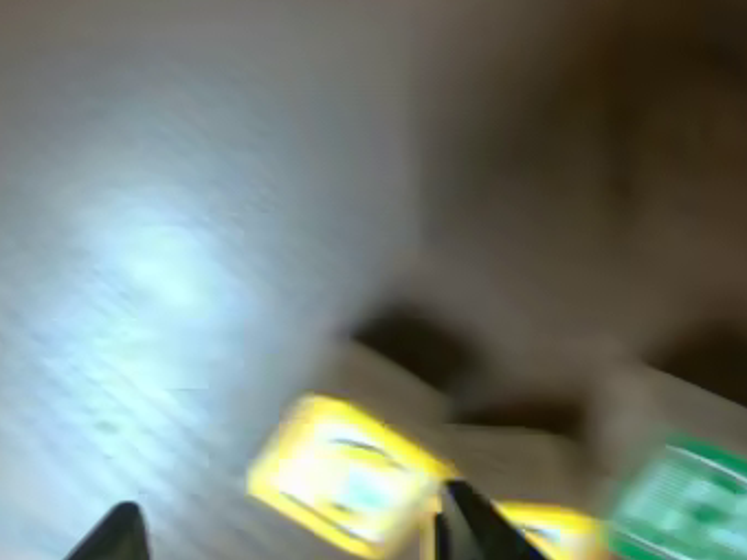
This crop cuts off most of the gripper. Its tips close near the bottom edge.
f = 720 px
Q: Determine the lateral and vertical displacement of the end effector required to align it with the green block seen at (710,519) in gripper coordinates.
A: 8.4 cm right, 2.5 cm down.
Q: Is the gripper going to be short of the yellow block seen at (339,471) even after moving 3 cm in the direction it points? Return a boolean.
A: True
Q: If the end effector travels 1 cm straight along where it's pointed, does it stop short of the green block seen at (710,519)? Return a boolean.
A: True
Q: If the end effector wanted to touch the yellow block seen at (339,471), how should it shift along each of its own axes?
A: 1.4 cm right, 2.3 cm down, 4.5 cm forward.
